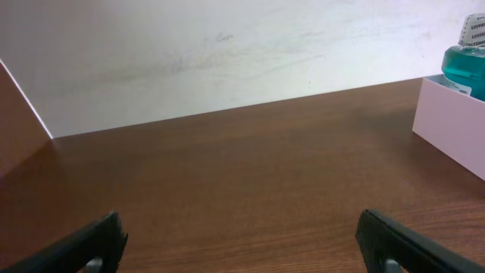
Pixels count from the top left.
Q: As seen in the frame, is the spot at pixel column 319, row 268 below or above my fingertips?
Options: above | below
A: below
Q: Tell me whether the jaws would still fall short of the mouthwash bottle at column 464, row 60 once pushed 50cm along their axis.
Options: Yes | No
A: No
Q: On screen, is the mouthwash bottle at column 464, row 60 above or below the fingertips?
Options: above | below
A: above
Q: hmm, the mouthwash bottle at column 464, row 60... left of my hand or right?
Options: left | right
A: right
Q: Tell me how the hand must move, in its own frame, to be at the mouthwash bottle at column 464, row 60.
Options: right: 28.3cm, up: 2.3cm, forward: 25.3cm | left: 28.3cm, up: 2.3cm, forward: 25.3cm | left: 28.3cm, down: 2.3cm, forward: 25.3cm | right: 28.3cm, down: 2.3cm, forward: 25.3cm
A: right: 28.3cm, up: 2.3cm, forward: 25.3cm
